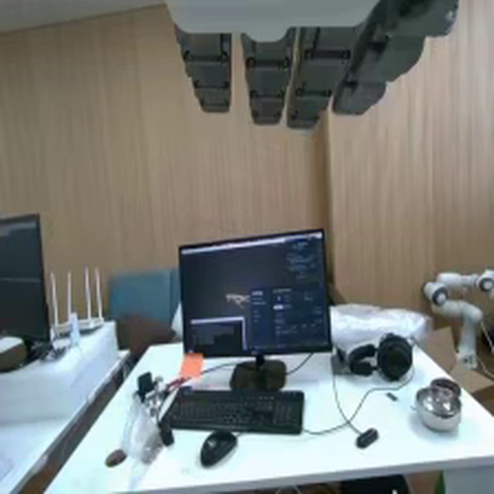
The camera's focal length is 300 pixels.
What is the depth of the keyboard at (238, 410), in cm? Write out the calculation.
Physical size ≈ 43.7 cm
Edge pixels: (168, 409), (301, 412)
Size in pixels = √((301 - 168)² + (412 - 409)²) = 133 px
Distance from the camera = focal length · physical size / size in pixels = 300 · 43.7 / 133 = 98.6 cm
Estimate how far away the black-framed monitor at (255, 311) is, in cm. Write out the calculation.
Physical size ≈ 53.4 cm
Edge pixels: (184, 316), (327, 306)
Size in pixels = √((327 - 184)² + (316 - 306)²) = 143 px
Distance from the camera = focal length · physical size / size in pixels = 300 · 53.4 / 143 = 112.0 cm
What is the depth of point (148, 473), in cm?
79.5
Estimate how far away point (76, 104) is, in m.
2.83
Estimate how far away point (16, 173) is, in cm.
290.6
